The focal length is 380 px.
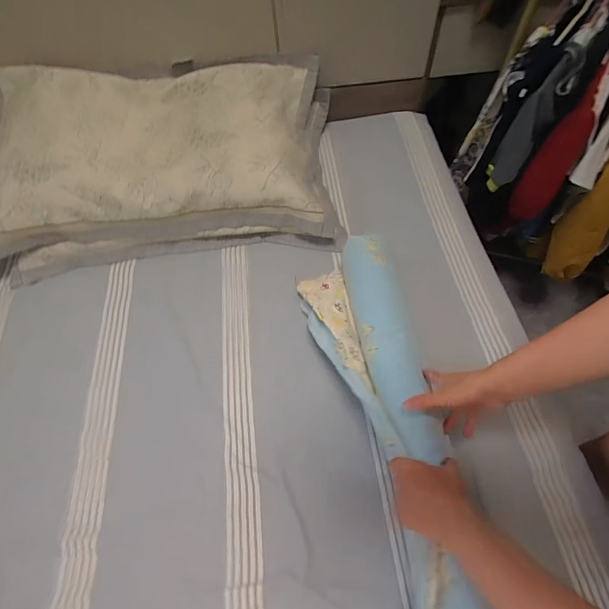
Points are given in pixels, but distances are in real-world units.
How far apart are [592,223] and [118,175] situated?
3.278 ft

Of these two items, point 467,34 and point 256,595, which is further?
point 467,34

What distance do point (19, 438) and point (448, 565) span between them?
708mm

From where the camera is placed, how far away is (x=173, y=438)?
666 millimetres

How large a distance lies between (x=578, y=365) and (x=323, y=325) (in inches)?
14.15

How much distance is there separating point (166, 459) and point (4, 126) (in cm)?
70.5

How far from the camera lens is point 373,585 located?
1.795 feet

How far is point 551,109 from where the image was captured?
2.261 ft

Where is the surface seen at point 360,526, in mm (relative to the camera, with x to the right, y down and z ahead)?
(81, 310, 564)

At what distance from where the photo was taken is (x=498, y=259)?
1.158 m

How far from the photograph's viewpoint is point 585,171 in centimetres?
70.8

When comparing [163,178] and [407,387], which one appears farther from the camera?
[163,178]

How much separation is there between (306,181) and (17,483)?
2.438 ft

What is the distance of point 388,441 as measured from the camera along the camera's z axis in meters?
0.526

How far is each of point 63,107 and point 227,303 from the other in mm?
494

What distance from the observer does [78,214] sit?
703 millimetres

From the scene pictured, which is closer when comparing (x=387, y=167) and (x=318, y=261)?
(x=318, y=261)

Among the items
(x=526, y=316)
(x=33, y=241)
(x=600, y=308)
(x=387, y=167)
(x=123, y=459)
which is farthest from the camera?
(x=526, y=316)

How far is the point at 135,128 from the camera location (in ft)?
2.384

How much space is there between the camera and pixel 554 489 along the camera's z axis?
0.590 metres

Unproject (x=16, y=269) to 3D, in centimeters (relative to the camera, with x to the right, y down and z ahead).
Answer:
(-57.7, -7.6, 77.4)

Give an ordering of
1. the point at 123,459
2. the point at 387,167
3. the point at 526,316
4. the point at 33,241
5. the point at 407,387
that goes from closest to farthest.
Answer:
the point at 407,387, the point at 123,459, the point at 33,241, the point at 387,167, the point at 526,316

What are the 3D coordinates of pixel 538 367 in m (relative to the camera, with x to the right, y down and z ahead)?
(0.261, 0.068, 0.416)
